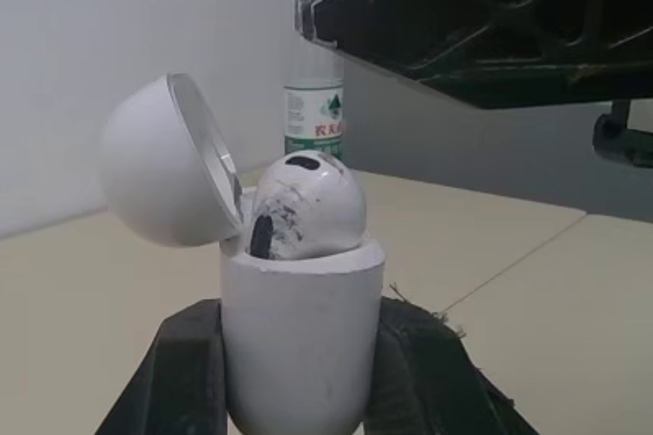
The lid is roughly 16 mm across.
